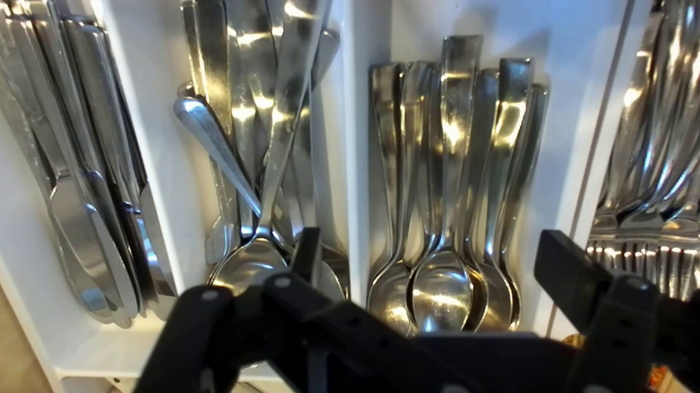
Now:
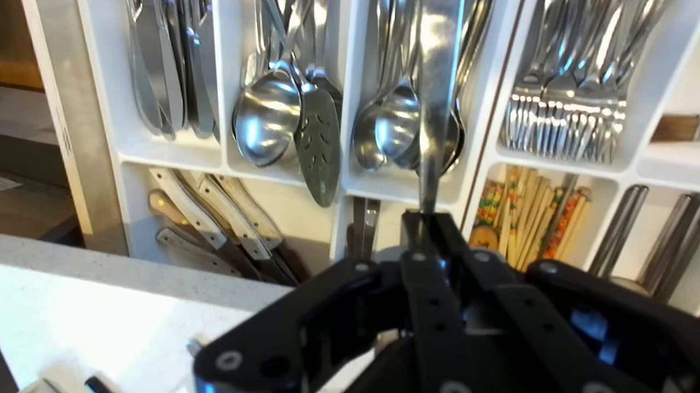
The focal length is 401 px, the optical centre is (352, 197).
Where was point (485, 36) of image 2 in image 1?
[532, 175]
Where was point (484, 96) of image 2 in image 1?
hidden
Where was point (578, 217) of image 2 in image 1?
hidden
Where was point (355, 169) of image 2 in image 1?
hidden
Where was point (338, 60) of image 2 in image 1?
[334, 216]
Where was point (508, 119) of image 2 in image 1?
hidden
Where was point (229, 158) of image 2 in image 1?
hidden
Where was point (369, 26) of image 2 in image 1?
[372, 175]
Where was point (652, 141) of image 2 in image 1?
out of view
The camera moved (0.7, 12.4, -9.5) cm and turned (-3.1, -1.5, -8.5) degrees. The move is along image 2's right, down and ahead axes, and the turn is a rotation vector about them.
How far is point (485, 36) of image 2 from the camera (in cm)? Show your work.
Same point in image 1: (532, 175)
Lens distortion: small
With the camera's turn undone = (532, 175) rotated by (3.1, 1.5, 8.5) degrees = (548, 181)
Shift in y = 181 - 36 = 145 px
Pixels from centre = 181 - 197 = -16 px
Depth = (focal length * move down - pixels from centre * move ahead) / shift = (401 * 12.4 - (-16) * (-9.5)) / 145 = (4972.4 - 152) / 145 = 4820.4 / 145 = 33.2 cm
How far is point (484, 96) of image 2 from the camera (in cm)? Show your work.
Same point in image 1: hidden, so can't triangulate
Depth by eye: about 33.1 cm
